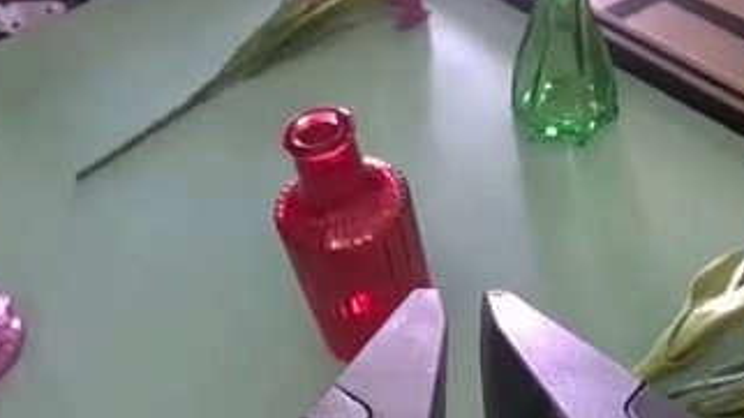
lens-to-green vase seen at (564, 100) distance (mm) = 445
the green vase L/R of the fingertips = right
